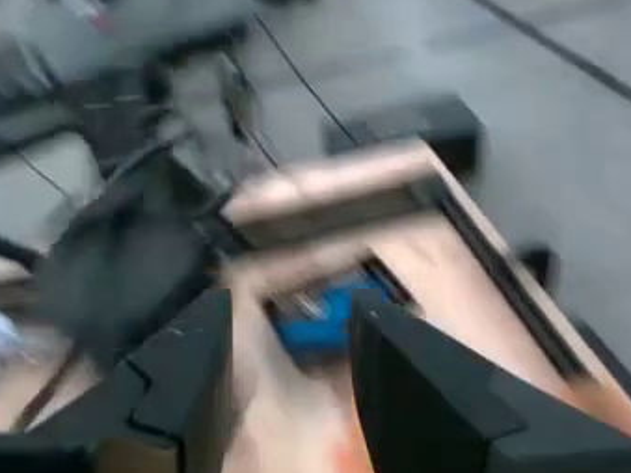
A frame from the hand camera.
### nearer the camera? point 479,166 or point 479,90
Point 479,166, I think.

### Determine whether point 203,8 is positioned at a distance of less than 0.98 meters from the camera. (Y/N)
N

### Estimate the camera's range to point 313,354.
I'd estimate 0.67 meters.

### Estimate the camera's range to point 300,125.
It's roughly 2.90 meters from the lens.

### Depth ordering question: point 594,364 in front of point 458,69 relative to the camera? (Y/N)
Y

